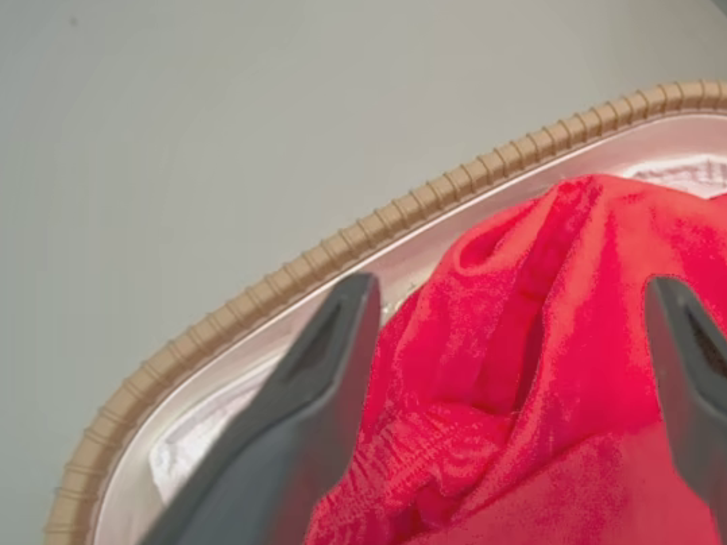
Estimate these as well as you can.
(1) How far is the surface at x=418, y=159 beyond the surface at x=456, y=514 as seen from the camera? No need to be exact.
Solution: 20 cm
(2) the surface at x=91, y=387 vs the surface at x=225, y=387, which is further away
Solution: the surface at x=91, y=387
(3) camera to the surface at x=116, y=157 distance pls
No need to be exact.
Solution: 41 cm
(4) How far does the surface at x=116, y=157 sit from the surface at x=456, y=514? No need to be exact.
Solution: 31 cm
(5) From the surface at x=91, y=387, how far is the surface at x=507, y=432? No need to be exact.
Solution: 25 cm
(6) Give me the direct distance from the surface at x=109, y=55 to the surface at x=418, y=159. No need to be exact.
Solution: 20 cm
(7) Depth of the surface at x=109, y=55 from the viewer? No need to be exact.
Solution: 43 cm
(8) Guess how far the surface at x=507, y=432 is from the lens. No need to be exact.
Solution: 19 cm
